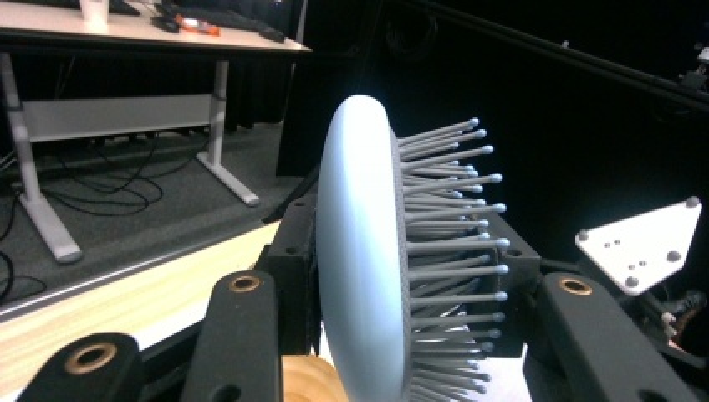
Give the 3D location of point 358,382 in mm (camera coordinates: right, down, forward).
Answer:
(1, 36, 72)

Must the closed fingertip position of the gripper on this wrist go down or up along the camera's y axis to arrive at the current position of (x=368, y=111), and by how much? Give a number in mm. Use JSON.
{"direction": "up", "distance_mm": 30}

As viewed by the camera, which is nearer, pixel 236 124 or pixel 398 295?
pixel 398 295

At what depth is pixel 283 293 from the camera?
0.256 ft

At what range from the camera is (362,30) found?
1.392m

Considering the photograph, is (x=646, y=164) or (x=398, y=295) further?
(x=646, y=164)

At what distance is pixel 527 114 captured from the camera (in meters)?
1.161

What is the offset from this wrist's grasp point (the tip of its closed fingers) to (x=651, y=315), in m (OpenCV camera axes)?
(0.172, 0.063, 0.107)

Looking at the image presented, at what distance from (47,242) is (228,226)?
1.950ft

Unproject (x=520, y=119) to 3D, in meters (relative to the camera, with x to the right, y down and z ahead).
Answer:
(0.541, -0.265, 1.177)

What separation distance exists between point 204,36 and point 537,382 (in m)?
1.293

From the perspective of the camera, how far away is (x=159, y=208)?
1522 mm

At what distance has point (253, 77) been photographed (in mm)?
2153

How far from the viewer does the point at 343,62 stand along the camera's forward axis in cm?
144.5

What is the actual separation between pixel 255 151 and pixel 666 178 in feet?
6.048

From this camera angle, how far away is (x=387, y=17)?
1391 mm

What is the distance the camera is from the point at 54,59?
1.289 m

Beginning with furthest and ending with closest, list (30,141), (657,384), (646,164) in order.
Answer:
1. (30,141)
2. (646,164)
3. (657,384)

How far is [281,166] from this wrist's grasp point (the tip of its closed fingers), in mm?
1692

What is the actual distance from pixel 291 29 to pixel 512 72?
1.135 meters

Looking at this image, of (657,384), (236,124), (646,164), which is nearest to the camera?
(657,384)

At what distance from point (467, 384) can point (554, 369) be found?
0.065 ft

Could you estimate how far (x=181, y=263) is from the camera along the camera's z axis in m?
0.488

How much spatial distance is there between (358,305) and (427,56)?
1.419 metres

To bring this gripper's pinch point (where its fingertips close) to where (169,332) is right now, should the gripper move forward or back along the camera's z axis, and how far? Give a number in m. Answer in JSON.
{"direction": "forward", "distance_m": 0.268}

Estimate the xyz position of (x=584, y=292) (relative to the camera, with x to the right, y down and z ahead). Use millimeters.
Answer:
(45, 18, 70)

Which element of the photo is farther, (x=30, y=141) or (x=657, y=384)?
(x=30, y=141)
